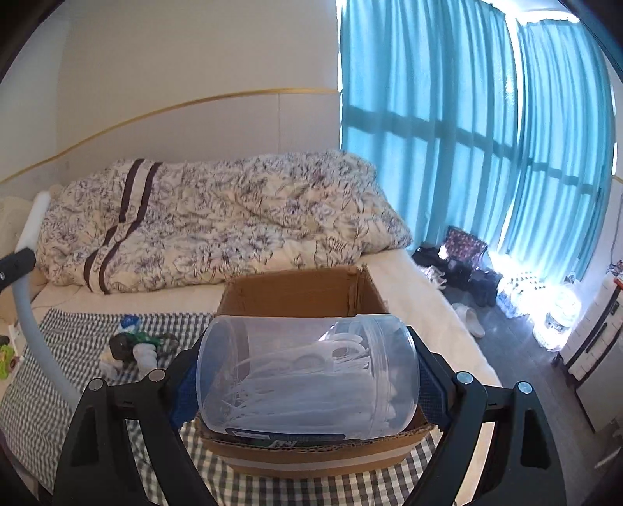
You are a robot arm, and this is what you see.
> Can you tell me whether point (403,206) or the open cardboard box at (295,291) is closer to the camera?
The open cardboard box at (295,291).
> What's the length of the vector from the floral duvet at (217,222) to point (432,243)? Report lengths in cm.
About 163 cm.
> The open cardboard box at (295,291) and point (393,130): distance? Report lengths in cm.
About 130 cm.
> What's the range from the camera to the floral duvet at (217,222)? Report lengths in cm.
About 77 cm.
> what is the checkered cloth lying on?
the bed
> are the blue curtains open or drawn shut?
mostly drawn shut
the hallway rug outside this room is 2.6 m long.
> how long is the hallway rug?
2.6 m
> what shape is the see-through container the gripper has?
it's a cylinder with rounded edges.
